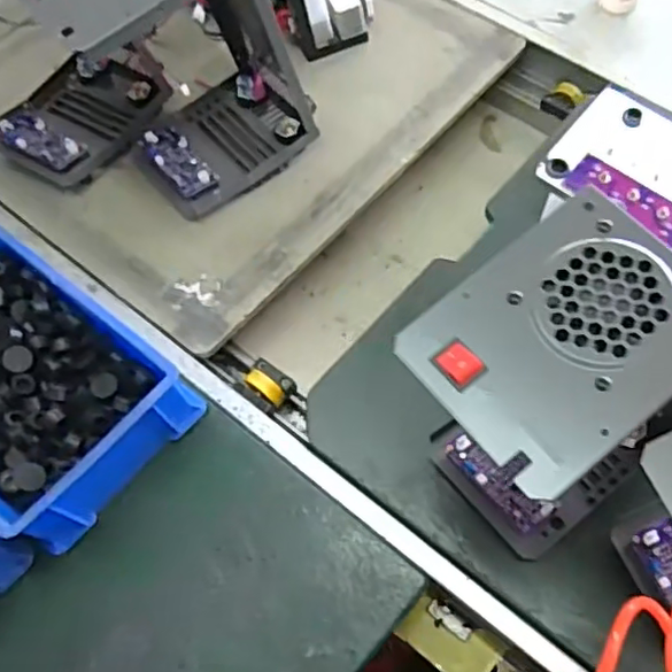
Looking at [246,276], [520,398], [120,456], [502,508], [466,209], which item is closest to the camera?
[520,398]

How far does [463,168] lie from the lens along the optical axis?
3.094 ft

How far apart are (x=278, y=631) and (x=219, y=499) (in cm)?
14.1

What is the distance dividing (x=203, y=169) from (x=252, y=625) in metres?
0.527

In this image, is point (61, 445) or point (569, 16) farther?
point (569, 16)

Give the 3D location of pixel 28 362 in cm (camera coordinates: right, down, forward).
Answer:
(-29.2, 3.2, 71.1)

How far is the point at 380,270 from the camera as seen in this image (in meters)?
0.887

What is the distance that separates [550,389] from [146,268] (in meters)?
0.566

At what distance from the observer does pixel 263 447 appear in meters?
0.677

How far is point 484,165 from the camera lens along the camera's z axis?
0.933 m

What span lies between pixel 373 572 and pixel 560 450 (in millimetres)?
276

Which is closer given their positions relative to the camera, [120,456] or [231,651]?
[231,651]

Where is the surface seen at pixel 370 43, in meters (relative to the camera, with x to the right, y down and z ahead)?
(0.055, -0.388, 0.970)

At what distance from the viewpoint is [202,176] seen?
2.785 feet

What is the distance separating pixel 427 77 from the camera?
36.07 inches

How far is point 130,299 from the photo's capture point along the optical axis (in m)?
0.807

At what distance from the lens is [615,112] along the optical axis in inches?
28.97

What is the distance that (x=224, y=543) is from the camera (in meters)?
0.639

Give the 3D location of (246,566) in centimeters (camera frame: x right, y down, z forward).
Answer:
(-8.1, 21.8, 62.4)

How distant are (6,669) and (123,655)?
0.105 meters

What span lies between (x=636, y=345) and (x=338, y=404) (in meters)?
0.337

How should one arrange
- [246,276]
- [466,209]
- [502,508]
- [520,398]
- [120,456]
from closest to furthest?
1. [520,398]
2. [502,508]
3. [120,456]
4. [246,276]
5. [466,209]

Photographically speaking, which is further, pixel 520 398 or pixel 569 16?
pixel 569 16
